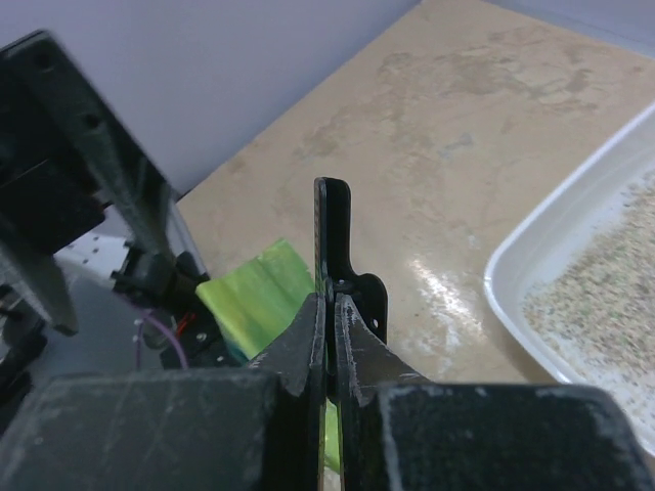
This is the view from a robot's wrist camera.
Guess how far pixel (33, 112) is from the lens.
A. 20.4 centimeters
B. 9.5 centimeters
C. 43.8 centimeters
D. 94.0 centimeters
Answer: A.
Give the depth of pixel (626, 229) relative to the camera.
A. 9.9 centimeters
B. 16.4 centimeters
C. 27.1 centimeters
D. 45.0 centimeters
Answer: D.
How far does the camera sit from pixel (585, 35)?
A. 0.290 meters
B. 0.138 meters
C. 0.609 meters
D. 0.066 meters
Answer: C.
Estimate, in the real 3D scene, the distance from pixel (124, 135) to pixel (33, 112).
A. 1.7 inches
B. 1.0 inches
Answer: A.
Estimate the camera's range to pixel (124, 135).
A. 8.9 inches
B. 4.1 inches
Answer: A.
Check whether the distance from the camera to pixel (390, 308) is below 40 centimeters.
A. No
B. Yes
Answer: A.
